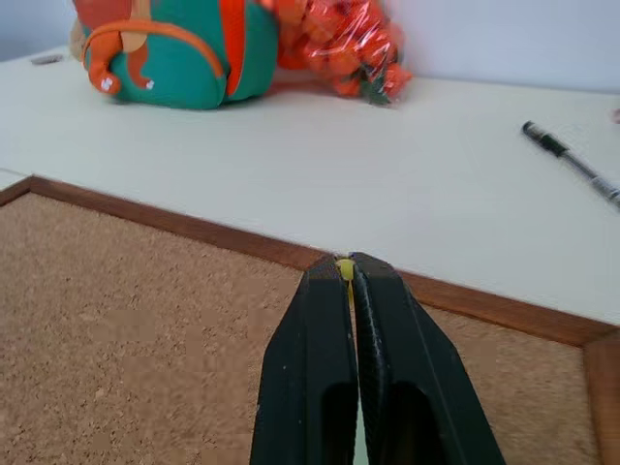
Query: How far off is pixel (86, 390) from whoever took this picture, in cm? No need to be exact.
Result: The depth is 15 centimetres.
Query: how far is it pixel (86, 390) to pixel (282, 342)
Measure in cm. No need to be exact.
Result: Somewhere around 13 centimetres.
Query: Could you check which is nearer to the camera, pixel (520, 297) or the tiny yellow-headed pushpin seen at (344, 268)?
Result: The tiny yellow-headed pushpin seen at (344, 268) is the nearer one.
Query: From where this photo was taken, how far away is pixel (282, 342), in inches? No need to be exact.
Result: That's 3 inches.
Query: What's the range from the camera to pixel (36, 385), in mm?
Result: Somewhere near 154 millimetres.
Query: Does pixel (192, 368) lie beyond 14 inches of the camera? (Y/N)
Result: N.
